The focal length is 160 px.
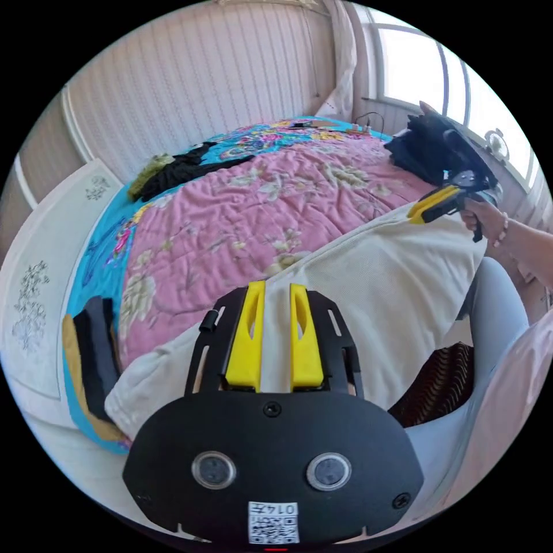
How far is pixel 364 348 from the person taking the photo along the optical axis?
9.21 inches

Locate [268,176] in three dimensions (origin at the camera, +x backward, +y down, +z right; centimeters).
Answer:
(-58.9, -44.0, -4.3)

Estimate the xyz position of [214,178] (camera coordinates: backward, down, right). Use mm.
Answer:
(-661, -507, -315)

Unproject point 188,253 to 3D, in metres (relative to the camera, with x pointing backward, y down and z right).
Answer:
(-0.434, -0.088, -0.268)

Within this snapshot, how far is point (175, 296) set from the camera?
1.171 ft

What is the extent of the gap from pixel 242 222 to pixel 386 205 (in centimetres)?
47.9

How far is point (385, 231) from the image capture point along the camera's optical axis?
349mm

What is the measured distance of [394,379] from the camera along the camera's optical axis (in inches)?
8.42

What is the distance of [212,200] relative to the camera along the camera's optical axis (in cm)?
54.2

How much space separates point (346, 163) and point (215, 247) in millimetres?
717

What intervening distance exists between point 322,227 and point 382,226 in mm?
157

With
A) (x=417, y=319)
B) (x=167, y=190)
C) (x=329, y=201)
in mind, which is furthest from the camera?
(x=167, y=190)

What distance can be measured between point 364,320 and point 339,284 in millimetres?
79

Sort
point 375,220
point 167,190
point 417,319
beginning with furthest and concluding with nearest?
point 167,190
point 375,220
point 417,319

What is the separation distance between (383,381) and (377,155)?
109.2cm

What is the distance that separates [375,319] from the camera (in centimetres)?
25.2

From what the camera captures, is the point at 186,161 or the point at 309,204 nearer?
the point at 309,204

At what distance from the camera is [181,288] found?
369 millimetres

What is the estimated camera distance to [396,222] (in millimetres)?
357

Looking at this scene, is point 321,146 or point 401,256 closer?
point 401,256

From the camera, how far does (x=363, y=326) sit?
0.248 meters

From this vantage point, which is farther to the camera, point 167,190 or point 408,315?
point 167,190

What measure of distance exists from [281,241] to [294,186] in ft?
0.969
